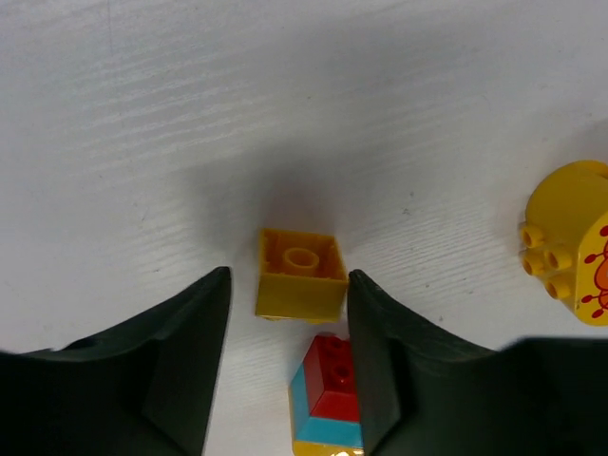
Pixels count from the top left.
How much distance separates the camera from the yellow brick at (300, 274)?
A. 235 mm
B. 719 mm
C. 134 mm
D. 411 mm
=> C.
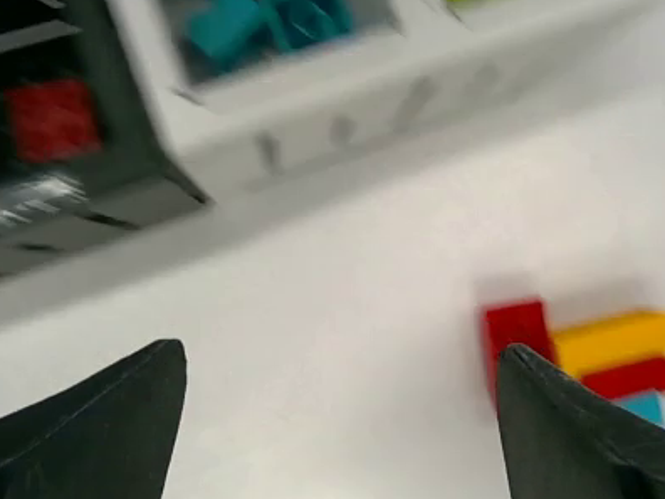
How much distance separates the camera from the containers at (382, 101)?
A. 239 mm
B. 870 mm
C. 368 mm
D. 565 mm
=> A.
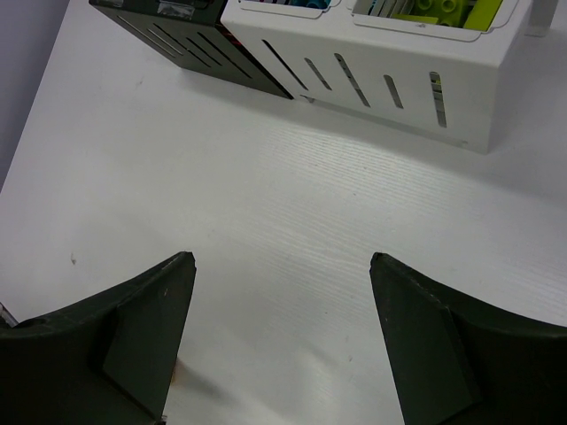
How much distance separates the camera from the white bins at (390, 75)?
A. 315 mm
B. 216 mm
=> B.
